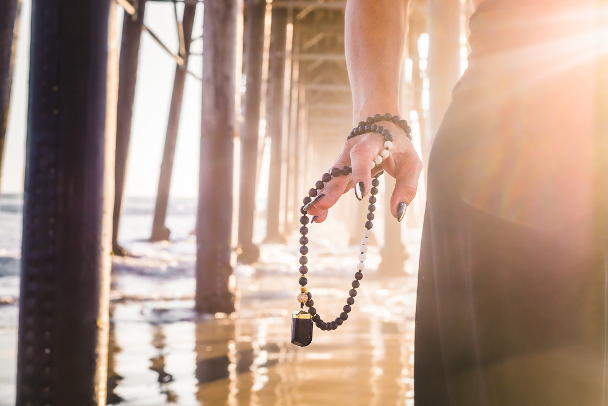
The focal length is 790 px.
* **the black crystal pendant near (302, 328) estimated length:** 0.039 m
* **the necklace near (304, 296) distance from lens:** 0.862 m
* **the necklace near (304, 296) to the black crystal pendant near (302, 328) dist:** 0.035 m
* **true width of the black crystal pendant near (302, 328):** 0.022 m
